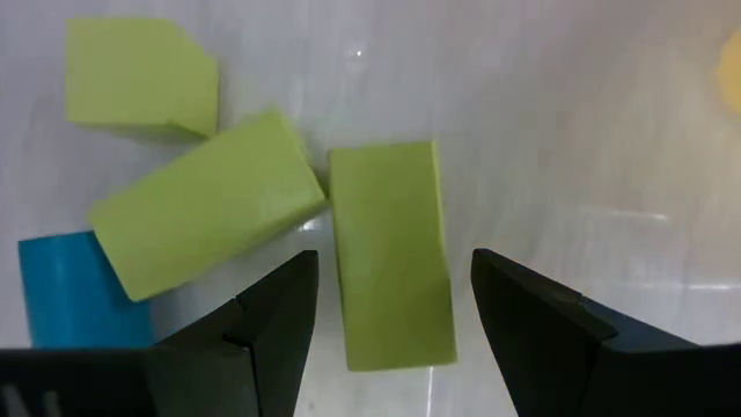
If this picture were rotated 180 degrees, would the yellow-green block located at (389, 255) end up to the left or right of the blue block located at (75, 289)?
left
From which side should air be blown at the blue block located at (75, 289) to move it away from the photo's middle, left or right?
right
